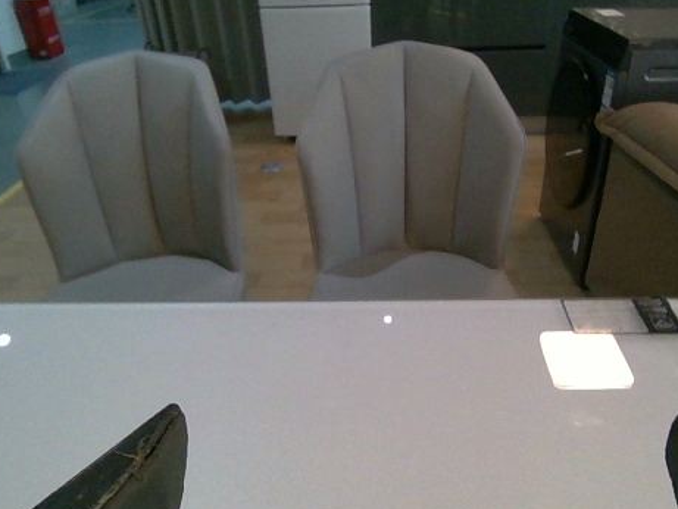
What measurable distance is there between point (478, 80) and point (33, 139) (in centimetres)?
92.6

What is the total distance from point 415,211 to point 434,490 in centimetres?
90.8

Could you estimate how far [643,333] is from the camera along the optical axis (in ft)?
2.25

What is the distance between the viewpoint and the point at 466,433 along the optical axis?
567 millimetres

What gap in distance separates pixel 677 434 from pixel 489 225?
124.4cm

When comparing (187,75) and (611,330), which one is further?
(187,75)

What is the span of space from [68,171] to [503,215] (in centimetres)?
94.8

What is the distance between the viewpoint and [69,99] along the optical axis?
128.1cm

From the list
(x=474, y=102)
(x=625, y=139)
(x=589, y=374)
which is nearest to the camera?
(x=589, y=374)

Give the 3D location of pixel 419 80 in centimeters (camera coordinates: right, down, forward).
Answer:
(16.7, -35.5, 121.8)

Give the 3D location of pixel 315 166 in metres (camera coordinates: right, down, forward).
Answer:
(-0.047, -0.179, 1.236)

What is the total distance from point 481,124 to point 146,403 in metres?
0.86

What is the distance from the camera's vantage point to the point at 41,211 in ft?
4.38

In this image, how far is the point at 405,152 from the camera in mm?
1296

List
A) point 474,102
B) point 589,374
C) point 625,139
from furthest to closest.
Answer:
point 625,139, point 474,102, point 589,374

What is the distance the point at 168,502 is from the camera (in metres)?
0.09

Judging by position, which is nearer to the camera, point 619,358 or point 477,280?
point 619,358

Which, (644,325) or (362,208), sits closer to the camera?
(644,325)

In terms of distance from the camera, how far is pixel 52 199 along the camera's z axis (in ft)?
4.36

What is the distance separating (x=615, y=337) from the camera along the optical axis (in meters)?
0.69

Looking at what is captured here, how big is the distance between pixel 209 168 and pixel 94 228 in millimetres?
335

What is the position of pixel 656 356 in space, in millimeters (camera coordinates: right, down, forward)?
(371, 119, 651)

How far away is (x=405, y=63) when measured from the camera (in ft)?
4.00
